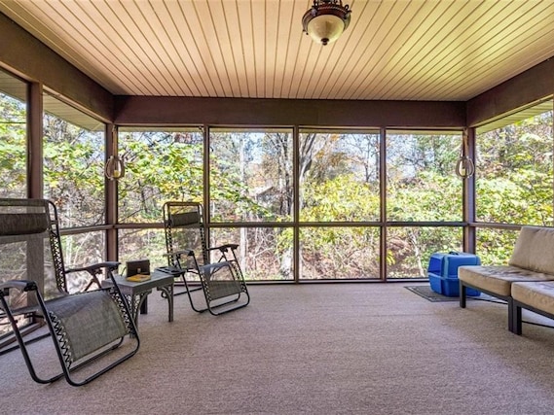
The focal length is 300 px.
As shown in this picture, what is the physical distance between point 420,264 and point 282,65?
356 centimetres

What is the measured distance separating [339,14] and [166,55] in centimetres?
194

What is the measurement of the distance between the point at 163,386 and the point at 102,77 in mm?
3582

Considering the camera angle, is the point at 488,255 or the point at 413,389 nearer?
the point at 413,389

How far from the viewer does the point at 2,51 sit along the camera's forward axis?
2.52 metres

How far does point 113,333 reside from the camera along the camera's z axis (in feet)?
7.38

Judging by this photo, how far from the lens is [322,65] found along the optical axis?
3.40 meters

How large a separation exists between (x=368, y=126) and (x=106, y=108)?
3.76m

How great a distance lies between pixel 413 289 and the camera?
4181 mm

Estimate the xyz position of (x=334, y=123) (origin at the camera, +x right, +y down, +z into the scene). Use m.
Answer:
(0.87, -1.26, 4.55)

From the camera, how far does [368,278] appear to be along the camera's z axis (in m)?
4.64

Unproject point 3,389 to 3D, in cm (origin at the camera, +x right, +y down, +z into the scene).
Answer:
(-173, 115, 194)

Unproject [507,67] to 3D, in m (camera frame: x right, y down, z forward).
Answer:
(2.68, -1.62, 3.47)

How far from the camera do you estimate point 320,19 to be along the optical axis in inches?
82.7

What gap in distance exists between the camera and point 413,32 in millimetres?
2737

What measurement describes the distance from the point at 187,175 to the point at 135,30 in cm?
212

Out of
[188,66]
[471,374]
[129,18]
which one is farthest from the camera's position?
[188,66]

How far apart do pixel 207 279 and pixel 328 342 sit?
1501 millimetres

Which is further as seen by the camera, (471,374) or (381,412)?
(471,374)

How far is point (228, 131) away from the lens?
15.0ft

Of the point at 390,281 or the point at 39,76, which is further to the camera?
the point at 390,281

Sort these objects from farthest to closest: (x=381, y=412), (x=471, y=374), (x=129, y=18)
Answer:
(x=129, y=18) → (x=471, y=374) → (x=381, y=412)

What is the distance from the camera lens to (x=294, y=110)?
4.51 meters
